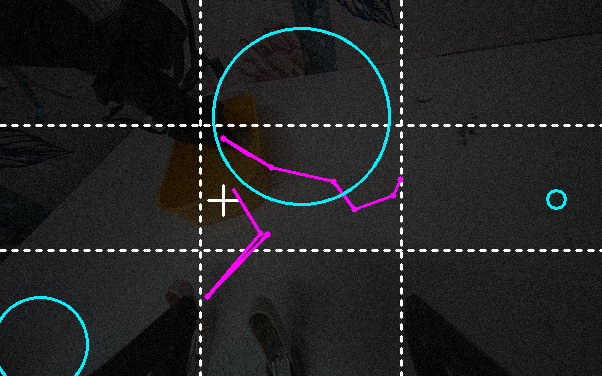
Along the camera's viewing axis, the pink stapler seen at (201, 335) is 22.3 cm out.
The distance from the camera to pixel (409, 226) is 25.0 cm.
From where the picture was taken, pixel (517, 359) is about 16.7 cm away.
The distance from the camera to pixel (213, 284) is 27.5 cm.
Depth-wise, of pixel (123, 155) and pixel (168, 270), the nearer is pixel (168, 270).
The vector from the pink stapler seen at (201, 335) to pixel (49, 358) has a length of 24.2 cm.
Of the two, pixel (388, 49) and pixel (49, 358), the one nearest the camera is pixel (49, 358).
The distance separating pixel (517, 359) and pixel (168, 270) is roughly 39.0 cm.
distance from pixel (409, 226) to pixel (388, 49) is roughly 42.1 cm
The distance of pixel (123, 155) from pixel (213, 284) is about 49.5 cm.
